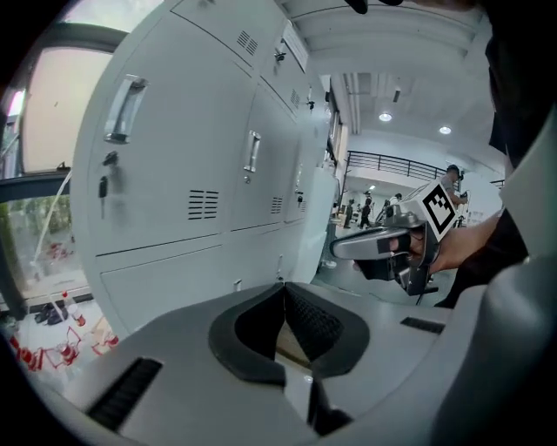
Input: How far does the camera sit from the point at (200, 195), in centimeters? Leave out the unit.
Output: 24.2
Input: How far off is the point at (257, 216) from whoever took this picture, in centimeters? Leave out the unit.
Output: 41.6
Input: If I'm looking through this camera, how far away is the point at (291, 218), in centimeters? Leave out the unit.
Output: 63.9
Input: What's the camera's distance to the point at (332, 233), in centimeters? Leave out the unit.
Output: 205.7
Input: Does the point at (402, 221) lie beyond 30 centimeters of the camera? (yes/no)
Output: no
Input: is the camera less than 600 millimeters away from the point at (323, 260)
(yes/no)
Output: no
